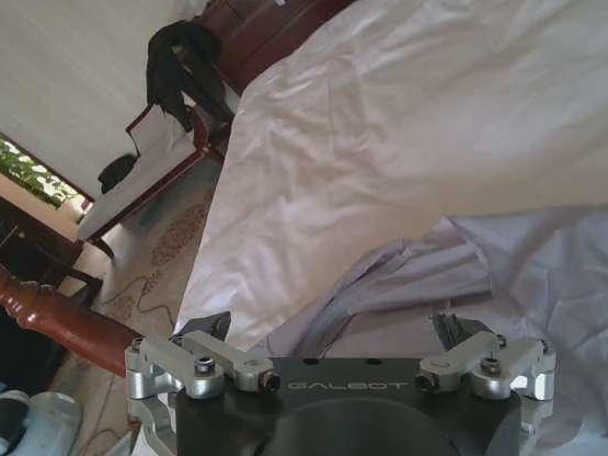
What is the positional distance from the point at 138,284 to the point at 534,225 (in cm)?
299.3

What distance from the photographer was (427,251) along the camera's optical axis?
0.480m

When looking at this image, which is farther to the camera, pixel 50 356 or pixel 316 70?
pixel 50 356

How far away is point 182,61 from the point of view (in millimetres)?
2814

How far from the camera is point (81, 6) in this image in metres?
3.285

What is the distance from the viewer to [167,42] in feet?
9.115

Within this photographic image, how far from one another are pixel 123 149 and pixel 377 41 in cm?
355.4

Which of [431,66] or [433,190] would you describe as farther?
[431,66]

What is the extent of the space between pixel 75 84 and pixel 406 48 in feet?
11.840

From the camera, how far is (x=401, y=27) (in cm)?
103.8

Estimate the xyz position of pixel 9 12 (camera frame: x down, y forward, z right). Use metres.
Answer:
(-1.677, 3.329, -2.291)

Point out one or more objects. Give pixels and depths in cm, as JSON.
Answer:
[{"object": "grey folds", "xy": [425, 274], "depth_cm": 47.3}]

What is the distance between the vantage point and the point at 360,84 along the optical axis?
100.1 centimetres

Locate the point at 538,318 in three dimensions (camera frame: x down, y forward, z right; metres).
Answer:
(0.083, 0.386, 0.214)

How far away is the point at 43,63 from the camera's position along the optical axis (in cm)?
357.7

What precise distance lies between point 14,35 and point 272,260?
12.662ft

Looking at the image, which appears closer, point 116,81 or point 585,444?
point 585,444

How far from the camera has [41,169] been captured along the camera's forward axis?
540.8 centimetres
